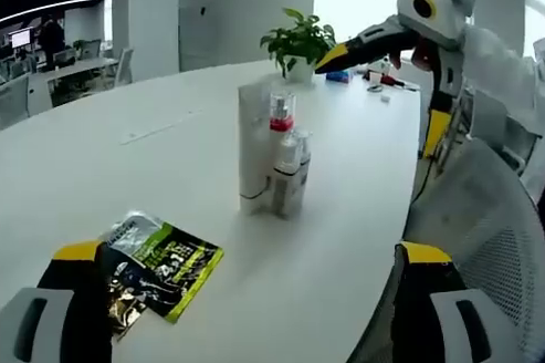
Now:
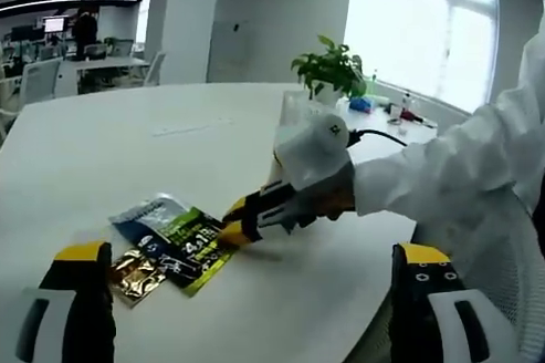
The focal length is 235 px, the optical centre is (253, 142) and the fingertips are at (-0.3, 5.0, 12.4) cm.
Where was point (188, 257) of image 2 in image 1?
[165, 281]
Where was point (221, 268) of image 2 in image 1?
[201, 288]
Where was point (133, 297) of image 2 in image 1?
[118, 330]
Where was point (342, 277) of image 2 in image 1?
[331, 280]
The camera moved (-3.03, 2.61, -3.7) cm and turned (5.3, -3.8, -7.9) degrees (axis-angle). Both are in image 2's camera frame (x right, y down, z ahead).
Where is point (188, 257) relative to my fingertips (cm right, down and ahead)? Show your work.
Same point in image 1: (165, 281)
Lens distortion: too large to triangulate
Estimated depth ~ 24.9 cm
Right of the camera ~ -7.7 cm
Down from the camera ~ 13.7 cm
Offset = (right, down, depth) - fingertips = (-7.7, 13.7, 24.9) - (-0.3, 5.0, 12.4) = (-7.4, 8.7, 12.5) cm
Between the fingers? no
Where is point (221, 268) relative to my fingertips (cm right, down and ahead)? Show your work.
Same point in image 1: (201, 288)
Lens distortion: too large to triangulate
Estimated depth ~ 24.5 cm
Right of the camera ~ -3.7 cm
Down from the camera ~ 14.7 cm
Offset = (right, down, depth) - fingertips = (-3.7, 14.7, 24.5) - (-0.3, 5.0, 12.4) = (-3.4, 9.7, 12.1) cm
Between the fingers? no
